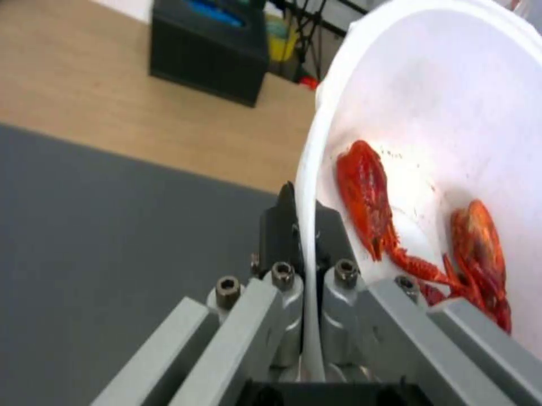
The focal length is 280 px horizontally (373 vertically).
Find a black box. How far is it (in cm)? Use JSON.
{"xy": [202, 52], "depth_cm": 47.3}
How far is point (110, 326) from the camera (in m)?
0.301
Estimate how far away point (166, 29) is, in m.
0.440
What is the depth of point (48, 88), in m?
0.404
